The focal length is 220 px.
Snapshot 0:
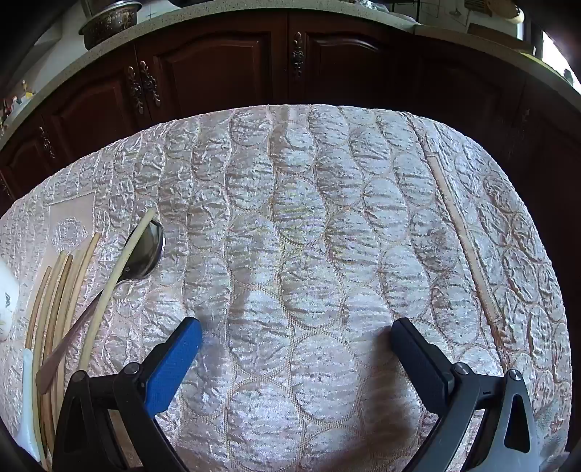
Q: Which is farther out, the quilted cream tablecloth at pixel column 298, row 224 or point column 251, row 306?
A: The quilted cream tablecloth at pixel column 298, row 224.
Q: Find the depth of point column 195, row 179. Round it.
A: 14 centimetres.
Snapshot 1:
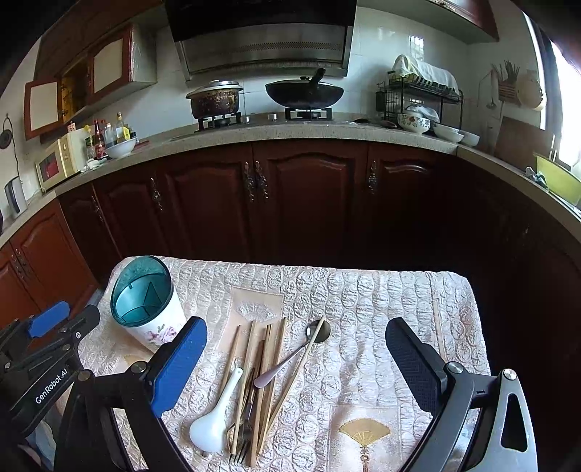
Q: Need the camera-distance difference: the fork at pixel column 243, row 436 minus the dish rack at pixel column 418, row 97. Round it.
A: -67 centimetres.
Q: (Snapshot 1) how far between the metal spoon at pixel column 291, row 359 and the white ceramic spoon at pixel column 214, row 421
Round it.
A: 16 centimetres.
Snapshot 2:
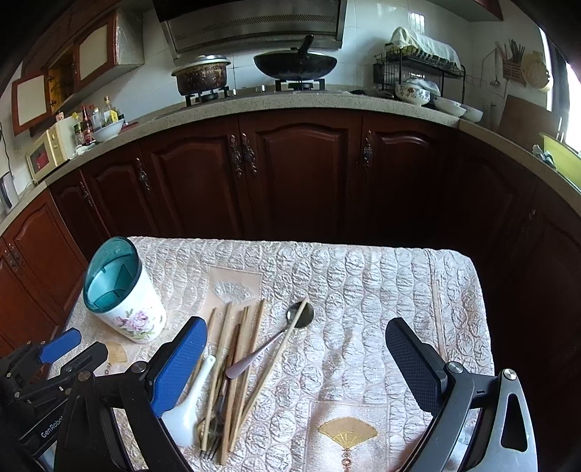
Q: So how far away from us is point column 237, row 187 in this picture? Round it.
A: 77 centimetres.
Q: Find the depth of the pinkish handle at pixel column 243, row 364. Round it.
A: 27 centimetres.
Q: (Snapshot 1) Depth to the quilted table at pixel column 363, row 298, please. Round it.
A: 38 centimetres.
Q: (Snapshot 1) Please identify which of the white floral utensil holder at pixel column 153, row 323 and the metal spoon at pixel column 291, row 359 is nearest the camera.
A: The white floral utensil holder.
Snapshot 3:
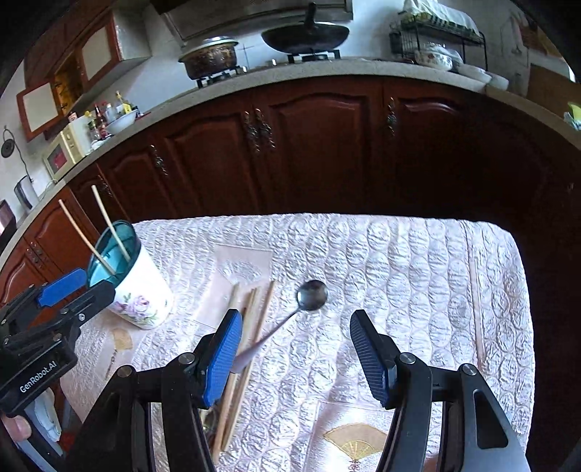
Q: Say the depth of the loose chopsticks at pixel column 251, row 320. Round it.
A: 28 centimetres.
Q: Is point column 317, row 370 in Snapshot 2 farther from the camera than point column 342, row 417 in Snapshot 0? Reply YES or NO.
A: YES.
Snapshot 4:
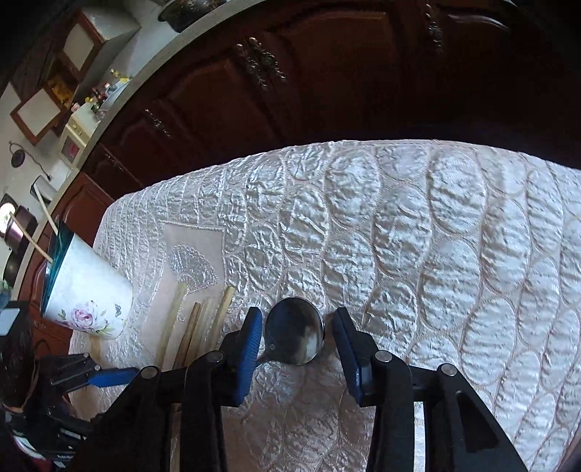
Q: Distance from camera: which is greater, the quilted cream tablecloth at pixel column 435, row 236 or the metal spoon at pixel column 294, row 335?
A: The metal spoon.
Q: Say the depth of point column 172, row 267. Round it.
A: 20 centimetres.
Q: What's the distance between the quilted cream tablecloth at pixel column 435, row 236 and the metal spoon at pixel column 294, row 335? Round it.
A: 9 centimetres.
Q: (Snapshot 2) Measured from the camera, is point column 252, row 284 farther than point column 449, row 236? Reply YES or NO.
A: NO.
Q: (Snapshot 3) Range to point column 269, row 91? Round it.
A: 52 centimetres.
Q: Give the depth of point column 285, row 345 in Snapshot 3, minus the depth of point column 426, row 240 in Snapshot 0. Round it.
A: 13 centimetres.
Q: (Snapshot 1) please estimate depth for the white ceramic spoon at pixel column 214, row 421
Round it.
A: 24 centimetres.
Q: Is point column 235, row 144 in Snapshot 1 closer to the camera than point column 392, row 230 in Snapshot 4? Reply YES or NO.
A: NO.
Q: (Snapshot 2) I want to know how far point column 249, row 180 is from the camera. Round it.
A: 75 centimetres.
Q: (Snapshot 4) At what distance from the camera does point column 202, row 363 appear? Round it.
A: 7 centimetres.
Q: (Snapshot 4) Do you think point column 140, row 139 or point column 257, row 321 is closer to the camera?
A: Point column 257, row 321.
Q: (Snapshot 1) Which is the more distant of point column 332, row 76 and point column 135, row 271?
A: Point column 332, row 76.
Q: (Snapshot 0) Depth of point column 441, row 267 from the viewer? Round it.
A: 12 centimetres.
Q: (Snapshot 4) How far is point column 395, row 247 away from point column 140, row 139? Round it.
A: 93 centimetres.
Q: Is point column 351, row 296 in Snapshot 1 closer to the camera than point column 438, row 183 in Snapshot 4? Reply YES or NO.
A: NO.
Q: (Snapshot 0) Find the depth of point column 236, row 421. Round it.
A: 8 centimetres.
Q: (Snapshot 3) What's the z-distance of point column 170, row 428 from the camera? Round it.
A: 4 centimetres.
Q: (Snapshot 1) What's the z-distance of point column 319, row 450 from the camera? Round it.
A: 21 centimetres.
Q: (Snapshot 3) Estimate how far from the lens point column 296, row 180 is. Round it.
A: 76 centimetres.
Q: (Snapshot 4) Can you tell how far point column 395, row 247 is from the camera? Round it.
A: 10 centimetres.
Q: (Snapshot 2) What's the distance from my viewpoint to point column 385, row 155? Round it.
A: 68 centimetres.
